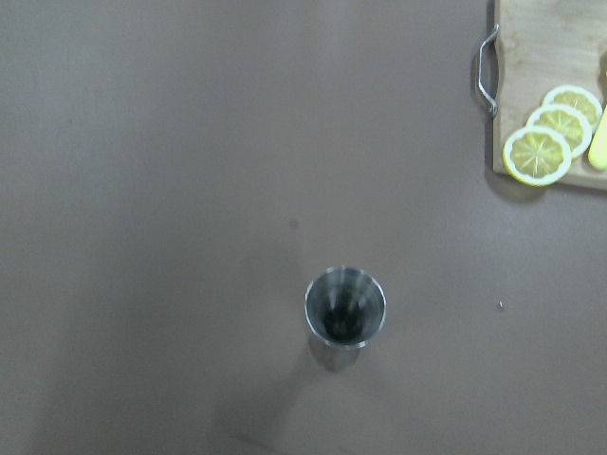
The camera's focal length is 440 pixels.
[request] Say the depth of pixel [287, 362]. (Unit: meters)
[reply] 0.356 meters.
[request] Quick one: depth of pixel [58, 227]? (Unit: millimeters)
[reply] 406 millimeters.
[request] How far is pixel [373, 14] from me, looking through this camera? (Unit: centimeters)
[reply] 50.5 centimeters.
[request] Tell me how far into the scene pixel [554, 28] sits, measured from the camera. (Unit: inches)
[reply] 18.5 inches.
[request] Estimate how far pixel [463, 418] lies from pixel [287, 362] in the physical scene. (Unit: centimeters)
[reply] 14.2 centimeters.
